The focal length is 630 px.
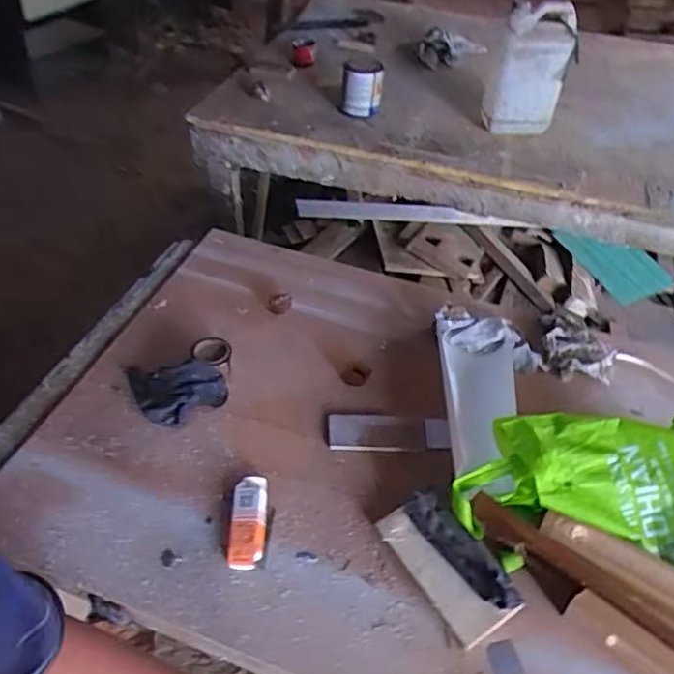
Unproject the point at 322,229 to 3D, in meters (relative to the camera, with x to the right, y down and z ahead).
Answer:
(-0.050, -0.365, 2.136)

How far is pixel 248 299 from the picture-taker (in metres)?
1.259

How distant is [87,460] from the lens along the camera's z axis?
100.0 cm

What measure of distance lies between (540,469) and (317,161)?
983 mm

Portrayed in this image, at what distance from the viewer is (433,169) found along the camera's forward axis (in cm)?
152.1

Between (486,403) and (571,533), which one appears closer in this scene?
(571,533)

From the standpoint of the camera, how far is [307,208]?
6.656 feet

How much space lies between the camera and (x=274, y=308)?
1.251m

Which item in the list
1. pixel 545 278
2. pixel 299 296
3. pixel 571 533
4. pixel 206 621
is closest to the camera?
pixel 206 621

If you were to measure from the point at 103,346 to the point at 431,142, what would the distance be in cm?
97.9

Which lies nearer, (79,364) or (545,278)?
(79,364)

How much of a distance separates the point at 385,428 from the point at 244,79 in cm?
116.5

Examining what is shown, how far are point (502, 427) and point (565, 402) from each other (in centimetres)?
21.1

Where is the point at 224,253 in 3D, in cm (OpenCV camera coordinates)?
(-24.6, -18.2, 137.4)

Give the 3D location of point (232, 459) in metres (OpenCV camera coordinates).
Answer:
(-0.170, 0.200, 1.022)

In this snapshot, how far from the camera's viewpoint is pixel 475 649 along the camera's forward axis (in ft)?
2.763

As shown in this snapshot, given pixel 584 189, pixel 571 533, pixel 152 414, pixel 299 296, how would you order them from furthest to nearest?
pixel 584 189 > pixel 299 296 > pixel 152 414 > pixel 571 533

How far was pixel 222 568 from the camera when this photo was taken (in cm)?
89.5

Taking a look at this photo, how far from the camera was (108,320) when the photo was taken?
121.9 cm

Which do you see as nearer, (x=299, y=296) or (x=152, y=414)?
(x=152, y=414)

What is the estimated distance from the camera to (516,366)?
1.190 metres

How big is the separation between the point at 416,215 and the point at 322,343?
40.15 inches

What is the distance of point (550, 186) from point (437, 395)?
65.1 centimetres
